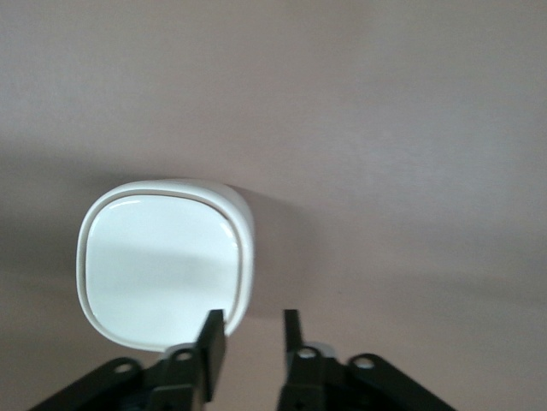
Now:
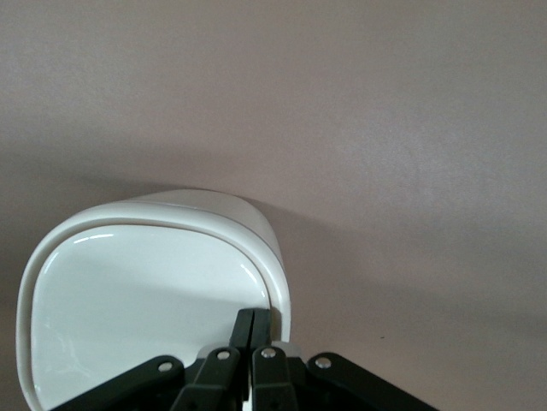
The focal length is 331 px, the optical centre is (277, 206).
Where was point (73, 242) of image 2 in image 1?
[110, 208]
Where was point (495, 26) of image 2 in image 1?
[411, 51]
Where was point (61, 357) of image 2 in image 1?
[104, 282]
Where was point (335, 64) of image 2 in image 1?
[293, 83]
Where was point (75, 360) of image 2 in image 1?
[114, 284]
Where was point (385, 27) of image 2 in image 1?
[330, 54]
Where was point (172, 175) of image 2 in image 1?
[173, 168]
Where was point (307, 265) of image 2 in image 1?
[278, 236]
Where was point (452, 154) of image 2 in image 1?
[385, 148]
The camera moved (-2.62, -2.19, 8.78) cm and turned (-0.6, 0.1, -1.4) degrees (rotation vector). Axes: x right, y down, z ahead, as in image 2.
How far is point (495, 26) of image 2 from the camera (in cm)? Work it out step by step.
In image 1: (411, 51)
Lens distortion: small
Corrected for the turn = (411, 51) rotated by (0.6, -0.1, 1.4) degrees = (415, 50)
Parallax in x = 415 - 495 = -80 px
Pixels from centre = 415 - 277 = 138 px
Depth = (focal length · move right - pixels from centre · move ahead) / parallax = (331 · (-2.62) - 138 · 8.78) / (-80) = (-867.22 - 1211.64) / (-80) = -2078.86 / (-80) = 26.0 cm
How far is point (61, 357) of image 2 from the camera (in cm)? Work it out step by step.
In image 1: (104, 282)
Lens distortion: small
Corrected for the turn = (104, 282) rotated by (0.6, -0.1, 1.4) degrees = (102, 274)
Parallax in y = 274 - 357 = -83 px
Pixels from centre = 274 - 206 = 68 px
Depth = (focal length · move down - pixels from centre · move ahead) / parallax = (331 · (-2.19) - 68 · 8.78) / (-83) = (-724.89 - 597.04) / (-83) = -1321.93 / (-83) = 15.9 cm
